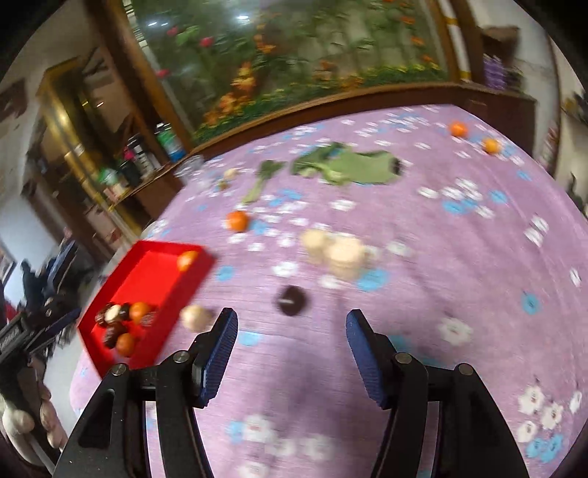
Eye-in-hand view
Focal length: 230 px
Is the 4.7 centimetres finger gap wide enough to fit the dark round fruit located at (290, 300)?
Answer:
Yes
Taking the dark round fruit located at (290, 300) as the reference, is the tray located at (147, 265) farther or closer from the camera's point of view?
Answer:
farther
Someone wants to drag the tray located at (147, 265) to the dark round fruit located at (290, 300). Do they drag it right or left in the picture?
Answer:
right
